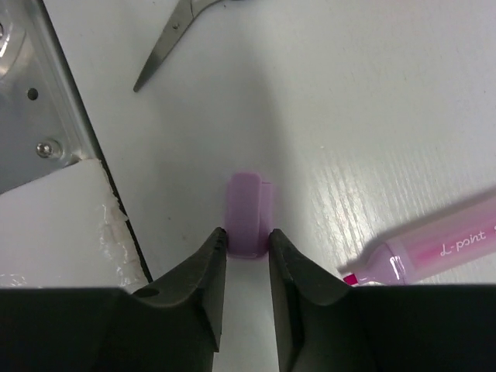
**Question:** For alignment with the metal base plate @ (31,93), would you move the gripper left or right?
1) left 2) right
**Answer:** 1)

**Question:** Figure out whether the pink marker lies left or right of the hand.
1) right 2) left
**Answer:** 1)

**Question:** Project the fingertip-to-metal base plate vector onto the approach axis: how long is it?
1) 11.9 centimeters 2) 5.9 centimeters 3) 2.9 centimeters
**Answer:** 2)

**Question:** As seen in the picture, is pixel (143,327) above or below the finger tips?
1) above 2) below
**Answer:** 2)

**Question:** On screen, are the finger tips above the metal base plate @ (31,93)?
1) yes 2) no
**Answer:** 2)

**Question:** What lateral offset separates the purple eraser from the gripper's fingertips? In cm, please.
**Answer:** right: 0.1 centimeters

